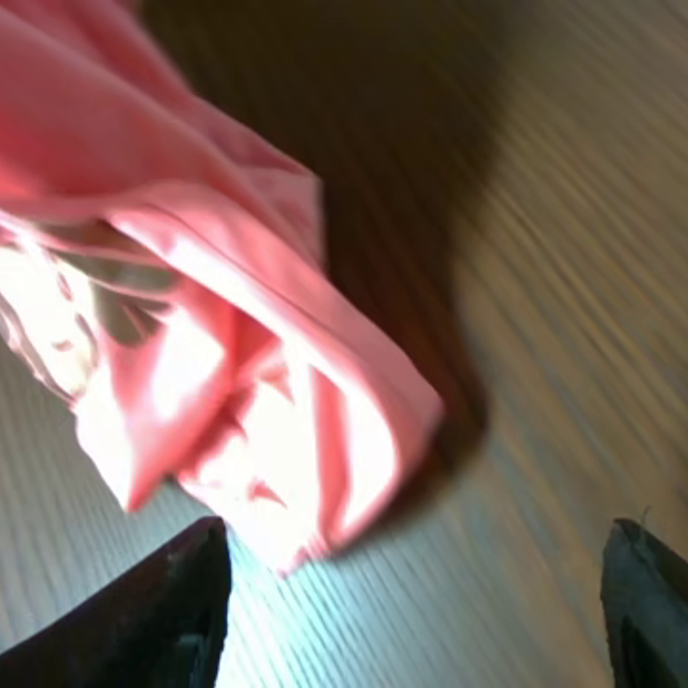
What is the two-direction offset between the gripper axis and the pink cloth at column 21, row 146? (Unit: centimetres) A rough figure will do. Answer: Left by 10 cm, up by 5 cm.
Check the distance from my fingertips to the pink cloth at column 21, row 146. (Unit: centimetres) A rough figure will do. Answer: 14 cm.
